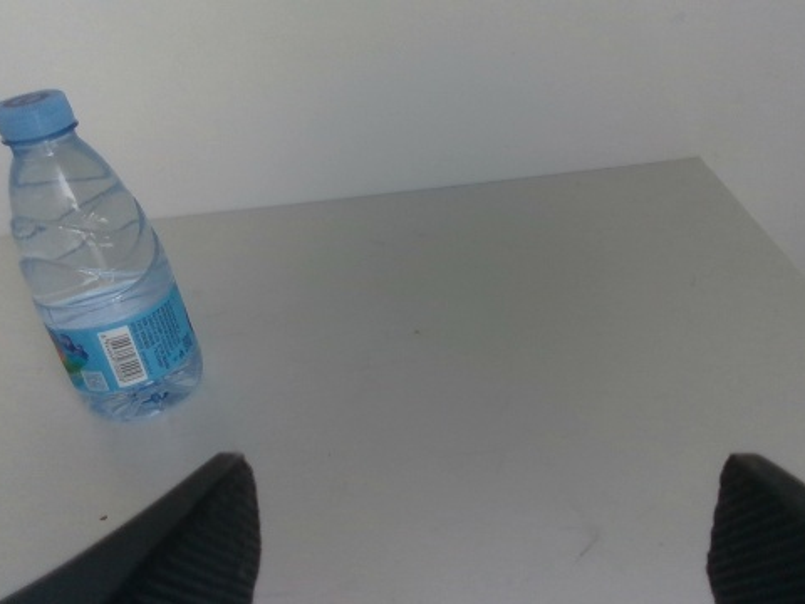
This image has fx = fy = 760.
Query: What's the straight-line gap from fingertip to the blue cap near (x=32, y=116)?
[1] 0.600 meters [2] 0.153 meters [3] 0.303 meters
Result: [3]
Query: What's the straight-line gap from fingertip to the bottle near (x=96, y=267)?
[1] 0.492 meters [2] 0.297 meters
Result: [2]
